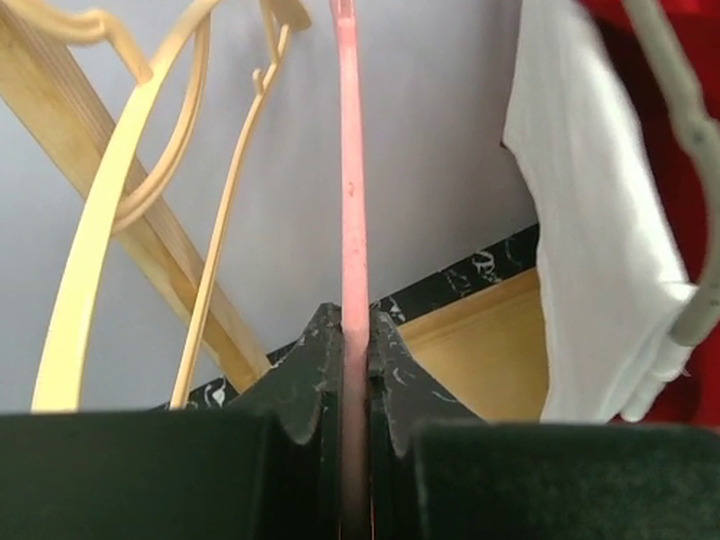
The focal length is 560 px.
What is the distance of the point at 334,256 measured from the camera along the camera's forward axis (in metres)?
0.638

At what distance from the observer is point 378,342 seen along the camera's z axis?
11.5 cm

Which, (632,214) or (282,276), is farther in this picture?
(282,276)

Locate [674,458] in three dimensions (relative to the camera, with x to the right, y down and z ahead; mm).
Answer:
(19, 11, 33)

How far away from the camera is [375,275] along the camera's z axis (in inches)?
27.48

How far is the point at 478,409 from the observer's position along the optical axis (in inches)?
24.33

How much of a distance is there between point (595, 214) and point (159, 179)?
0.625 feet

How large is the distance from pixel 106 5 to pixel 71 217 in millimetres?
178

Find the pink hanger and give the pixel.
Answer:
(352, 173)

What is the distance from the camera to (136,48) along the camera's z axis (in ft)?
0.687

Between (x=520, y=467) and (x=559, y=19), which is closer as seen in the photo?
(x=520, y=467)

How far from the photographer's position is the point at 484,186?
0.659 metres

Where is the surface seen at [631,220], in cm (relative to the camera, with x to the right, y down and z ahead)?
(10.9, -2.0, 22.2)

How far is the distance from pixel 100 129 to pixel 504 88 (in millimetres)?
438

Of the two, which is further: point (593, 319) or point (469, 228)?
point (469, 228)

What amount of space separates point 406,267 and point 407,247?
38mm

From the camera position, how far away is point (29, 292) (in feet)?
1.636

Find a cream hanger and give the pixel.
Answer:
(150,173)

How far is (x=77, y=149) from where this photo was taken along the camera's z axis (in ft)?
0.683
